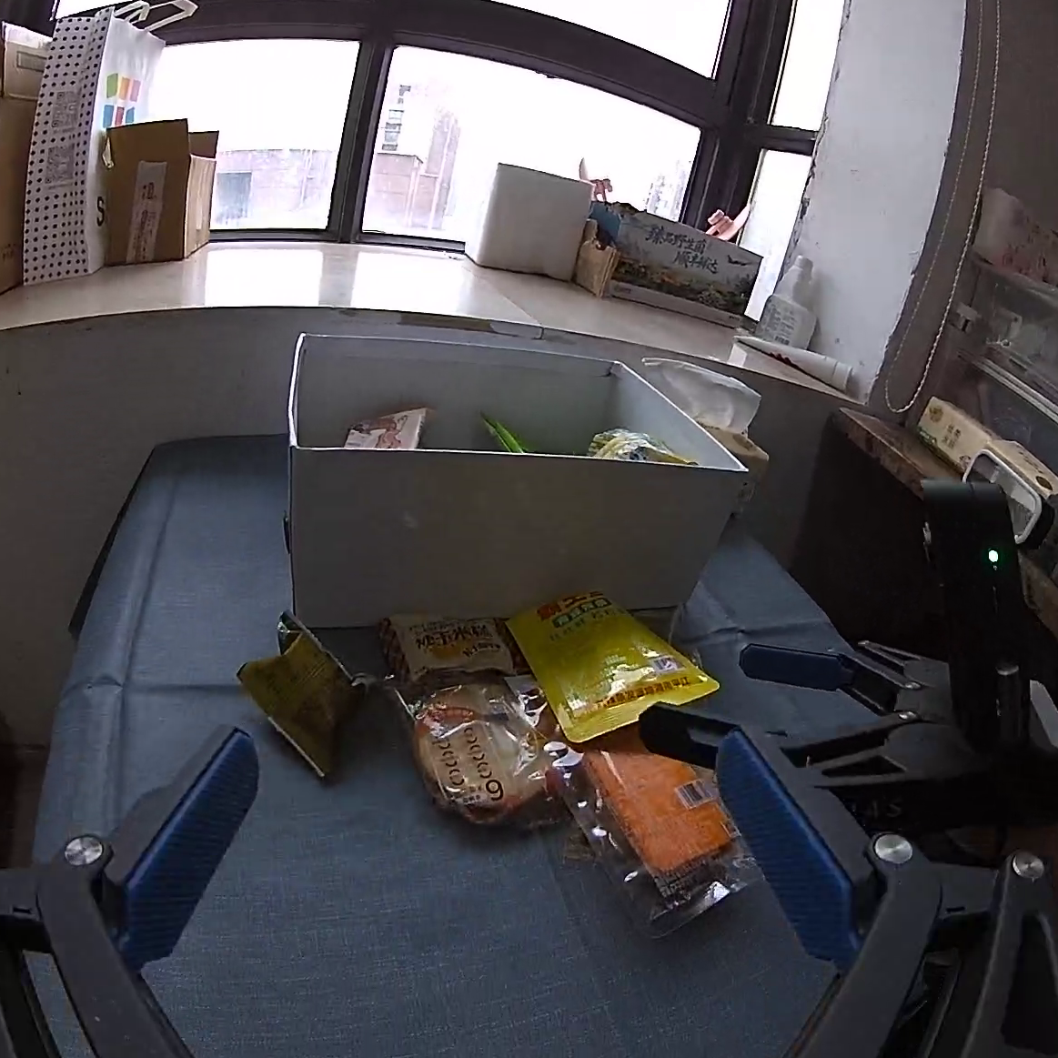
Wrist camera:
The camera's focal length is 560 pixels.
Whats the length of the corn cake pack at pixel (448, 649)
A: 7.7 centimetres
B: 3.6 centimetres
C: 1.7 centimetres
A
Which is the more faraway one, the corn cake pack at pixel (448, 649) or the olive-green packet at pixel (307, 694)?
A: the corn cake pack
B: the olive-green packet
A
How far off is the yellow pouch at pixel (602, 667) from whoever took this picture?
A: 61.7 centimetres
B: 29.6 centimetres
B
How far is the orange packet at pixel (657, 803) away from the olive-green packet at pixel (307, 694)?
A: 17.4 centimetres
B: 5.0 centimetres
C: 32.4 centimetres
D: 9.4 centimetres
A
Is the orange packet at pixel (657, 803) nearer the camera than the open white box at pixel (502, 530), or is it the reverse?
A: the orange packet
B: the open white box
A
